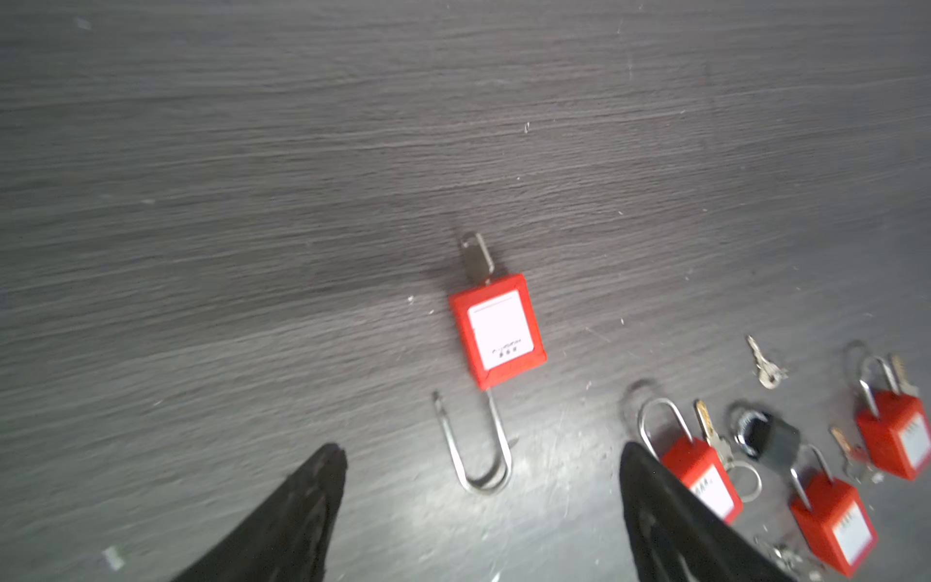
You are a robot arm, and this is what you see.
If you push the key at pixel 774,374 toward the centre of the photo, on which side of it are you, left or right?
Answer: right
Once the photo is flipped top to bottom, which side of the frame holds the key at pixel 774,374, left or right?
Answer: right
